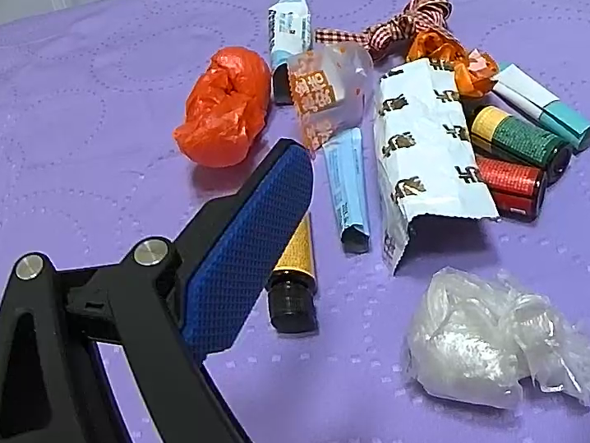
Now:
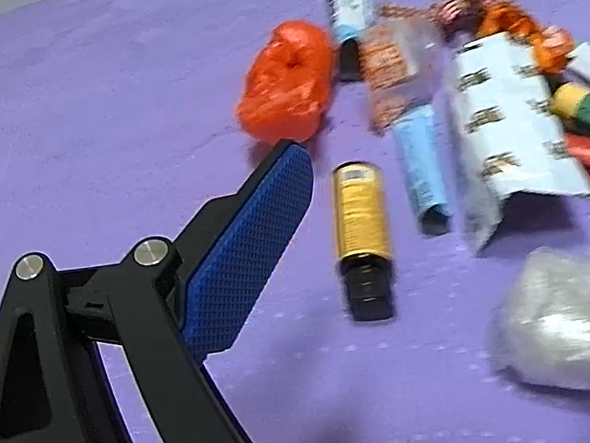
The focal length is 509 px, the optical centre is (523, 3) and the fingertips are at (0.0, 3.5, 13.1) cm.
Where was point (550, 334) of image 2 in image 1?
[448, 352]
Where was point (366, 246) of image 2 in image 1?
[290, 264]
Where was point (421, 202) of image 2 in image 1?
[342, 222]
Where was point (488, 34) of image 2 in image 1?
[413, 59]
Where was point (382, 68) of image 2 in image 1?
[310, 94]
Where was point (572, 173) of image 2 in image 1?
[479, 197]
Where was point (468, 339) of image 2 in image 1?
[383, 354]
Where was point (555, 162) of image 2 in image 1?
[464, 186]
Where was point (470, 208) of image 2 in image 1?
[387, 229]
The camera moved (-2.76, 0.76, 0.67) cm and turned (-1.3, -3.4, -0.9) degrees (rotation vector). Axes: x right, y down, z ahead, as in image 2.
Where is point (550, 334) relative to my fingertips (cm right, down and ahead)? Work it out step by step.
Match in image 1: (448, 352)
Lens distortion: too large to triangulate
Estimated depth ≈ 13.7 cm
Right of the camera ≈ 0.9 cm
Down from the camera ≈ 10.5 cm
From the fingertips = (right, down, depth) − fingertips = (0.9, 10.5, 13.7) − (0.0, 3.5, 13.1) = (0.9, 7.0, 0.6) cm
Is that point where the fingertips would close? no
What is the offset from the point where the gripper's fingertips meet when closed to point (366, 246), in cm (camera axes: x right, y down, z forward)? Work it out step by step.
Match in image 1: (290, 264)
Lens distortion: too large to triangulate
Estimated depth ≈ 17.4 cm
Right of the camera ≈ -6.1 cm
Down from the camera ≈ 9.4 cm
From the fingertips = (right, down, depth) − fingertips = (-6.1, 9.4, 17.4) − (0.0, 3.5, 13.1) = (-6.1, 5.9, 4.3) cm
Is that point where the fingertips would close? no
